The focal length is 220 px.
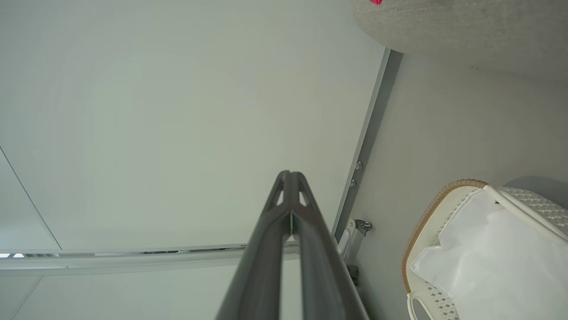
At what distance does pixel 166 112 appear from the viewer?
63.3cm

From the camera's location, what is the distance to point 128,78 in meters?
0.572

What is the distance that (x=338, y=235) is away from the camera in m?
1.032

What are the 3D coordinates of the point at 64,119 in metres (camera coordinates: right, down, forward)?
(-0.625, -0.113, 0.596)

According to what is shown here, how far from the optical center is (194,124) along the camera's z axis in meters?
0.665

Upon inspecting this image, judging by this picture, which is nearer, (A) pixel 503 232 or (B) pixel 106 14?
(A) pixel 503 232

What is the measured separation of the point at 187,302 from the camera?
71.0 cm

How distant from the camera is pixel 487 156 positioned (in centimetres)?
42.5

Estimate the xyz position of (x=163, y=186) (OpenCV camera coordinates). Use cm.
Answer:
(-41.7, 9.7, 75.8)

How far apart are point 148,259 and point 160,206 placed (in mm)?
215

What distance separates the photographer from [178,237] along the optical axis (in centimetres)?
88.6

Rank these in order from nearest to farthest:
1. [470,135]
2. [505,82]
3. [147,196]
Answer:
[505,82] < [470,135] < [147,196]

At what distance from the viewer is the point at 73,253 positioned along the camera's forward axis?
84.4 centimetres

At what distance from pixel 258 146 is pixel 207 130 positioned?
0.170 metres

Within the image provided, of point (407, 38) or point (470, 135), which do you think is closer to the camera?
point (407, 38)

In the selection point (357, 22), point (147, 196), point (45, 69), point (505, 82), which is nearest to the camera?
point (357, 22)

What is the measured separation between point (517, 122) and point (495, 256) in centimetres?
24.2

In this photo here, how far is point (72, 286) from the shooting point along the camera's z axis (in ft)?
2.286

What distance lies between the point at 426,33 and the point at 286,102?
473 millimetres

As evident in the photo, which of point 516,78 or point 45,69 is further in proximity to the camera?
point 45,69

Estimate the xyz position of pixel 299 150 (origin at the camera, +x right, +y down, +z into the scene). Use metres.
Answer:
(0.058, -0.029, 0.769)

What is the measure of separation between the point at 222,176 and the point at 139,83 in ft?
1.215

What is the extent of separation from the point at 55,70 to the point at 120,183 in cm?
37.0
